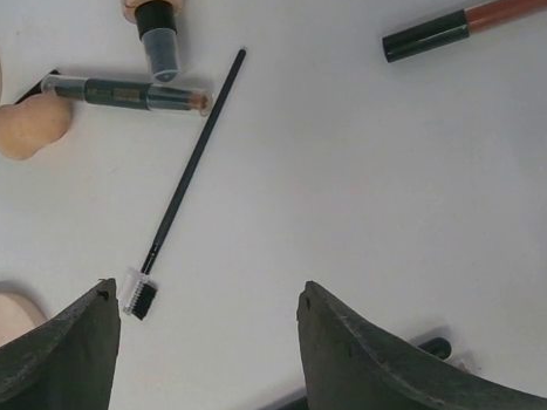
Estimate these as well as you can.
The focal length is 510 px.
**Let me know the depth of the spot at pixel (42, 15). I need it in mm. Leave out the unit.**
349

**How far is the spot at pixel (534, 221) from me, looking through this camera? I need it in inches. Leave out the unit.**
9.9

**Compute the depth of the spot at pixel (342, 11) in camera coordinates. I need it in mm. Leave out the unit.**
285

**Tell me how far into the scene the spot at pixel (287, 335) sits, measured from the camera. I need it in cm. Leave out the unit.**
28.2

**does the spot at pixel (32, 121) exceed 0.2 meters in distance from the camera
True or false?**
True.

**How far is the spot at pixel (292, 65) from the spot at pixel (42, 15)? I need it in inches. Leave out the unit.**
7.6

